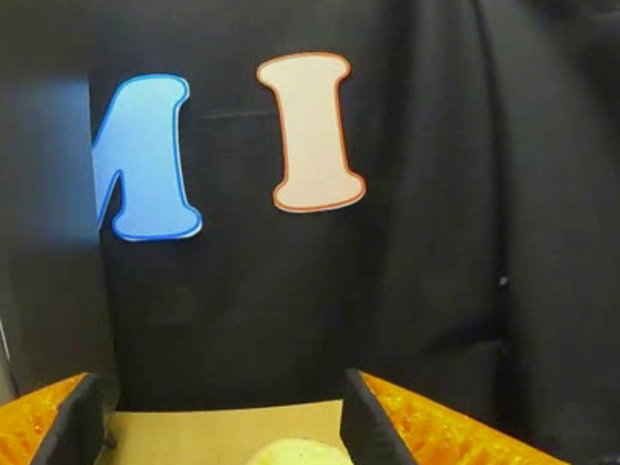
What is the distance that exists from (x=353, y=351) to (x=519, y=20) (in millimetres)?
789

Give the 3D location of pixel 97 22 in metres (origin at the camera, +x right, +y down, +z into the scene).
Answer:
(-0.378, -0.432, 0.769)

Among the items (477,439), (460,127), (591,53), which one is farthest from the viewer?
(460,127)

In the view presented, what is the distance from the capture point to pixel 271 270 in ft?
2.951

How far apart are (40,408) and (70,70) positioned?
51.3cm

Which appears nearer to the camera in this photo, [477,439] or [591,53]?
[477,439]

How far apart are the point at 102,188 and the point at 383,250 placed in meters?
0.537

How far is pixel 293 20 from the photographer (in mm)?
856

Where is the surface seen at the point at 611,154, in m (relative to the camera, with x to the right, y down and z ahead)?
(0.496, -0.123, 0.694)

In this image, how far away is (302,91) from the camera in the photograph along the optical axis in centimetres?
87.0

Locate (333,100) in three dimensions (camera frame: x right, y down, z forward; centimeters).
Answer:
(4.7, -27.1, 88.5)

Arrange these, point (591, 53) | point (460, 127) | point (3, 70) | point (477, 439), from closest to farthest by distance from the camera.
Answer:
1. point (477, 439)
2. point (3, 70)
3. point (591, 53)
4. point (460, 127)

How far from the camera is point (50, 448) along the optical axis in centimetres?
9.5

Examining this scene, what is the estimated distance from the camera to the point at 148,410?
0.895 meters

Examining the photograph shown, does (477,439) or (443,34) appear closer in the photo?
(477,439)

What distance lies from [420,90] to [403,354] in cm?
59.4

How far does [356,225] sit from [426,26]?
0.466 meters

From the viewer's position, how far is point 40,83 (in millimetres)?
402

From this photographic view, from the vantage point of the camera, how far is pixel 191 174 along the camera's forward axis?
2.743ft

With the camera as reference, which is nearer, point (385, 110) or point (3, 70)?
point (3, 70)

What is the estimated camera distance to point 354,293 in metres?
0.956

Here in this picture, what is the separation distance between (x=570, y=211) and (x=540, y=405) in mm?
392

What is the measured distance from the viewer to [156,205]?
0.815 m
